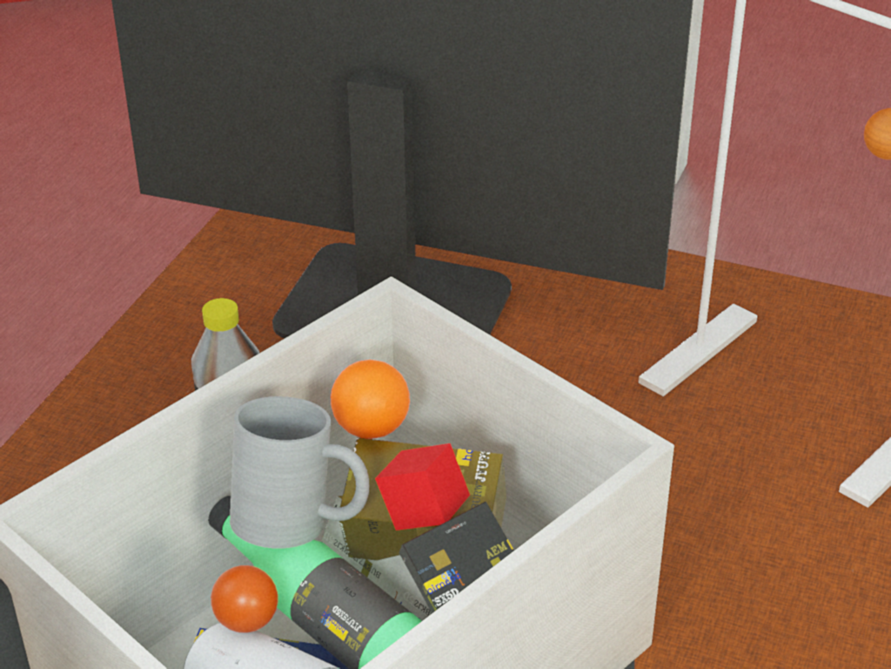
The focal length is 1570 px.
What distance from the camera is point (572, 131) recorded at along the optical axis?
1.448 m

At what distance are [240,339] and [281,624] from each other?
246 mm

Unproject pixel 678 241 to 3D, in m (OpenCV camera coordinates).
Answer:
(0.437, -0.174, 2.953)

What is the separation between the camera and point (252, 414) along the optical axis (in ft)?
3.927

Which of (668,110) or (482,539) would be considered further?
(668,110)

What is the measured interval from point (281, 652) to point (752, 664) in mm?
415

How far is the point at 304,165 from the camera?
61.84 inches

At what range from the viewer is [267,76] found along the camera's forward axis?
152.0 cm

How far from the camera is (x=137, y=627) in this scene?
49.79 inches

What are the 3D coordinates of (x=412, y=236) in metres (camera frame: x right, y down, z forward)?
(-0.033, -0.098, 1.570)

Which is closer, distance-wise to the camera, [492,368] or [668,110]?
[492,368]

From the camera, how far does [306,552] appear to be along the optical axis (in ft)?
3.873

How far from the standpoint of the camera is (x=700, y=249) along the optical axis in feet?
9.622

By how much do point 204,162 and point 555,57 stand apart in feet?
1.328

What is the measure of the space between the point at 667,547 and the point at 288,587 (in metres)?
0.374

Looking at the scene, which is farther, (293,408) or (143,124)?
(143,124)

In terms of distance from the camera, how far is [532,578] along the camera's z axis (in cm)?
108.5
